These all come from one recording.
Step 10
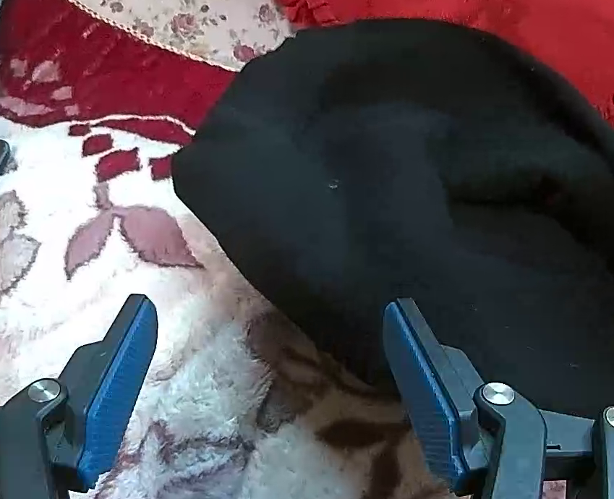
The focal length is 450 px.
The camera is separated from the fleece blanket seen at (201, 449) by 169 mm.
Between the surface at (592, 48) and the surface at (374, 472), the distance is 356 mm.
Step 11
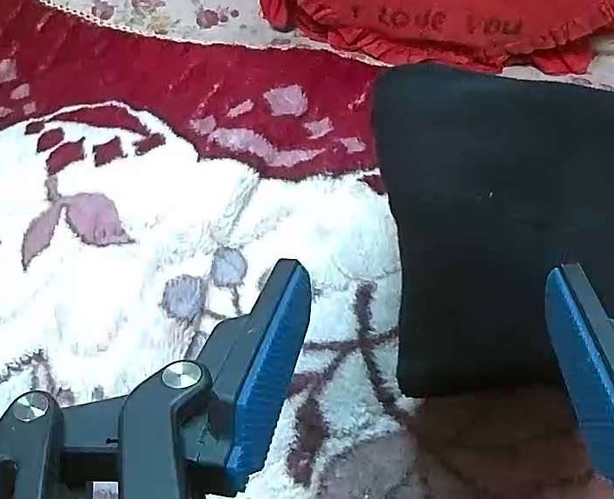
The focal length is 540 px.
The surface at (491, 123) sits 219 mm from the camera.
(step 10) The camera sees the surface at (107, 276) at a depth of 211 mm.
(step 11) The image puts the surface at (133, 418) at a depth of 78 mm.
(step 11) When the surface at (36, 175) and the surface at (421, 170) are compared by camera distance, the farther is the surface at (36, 175).
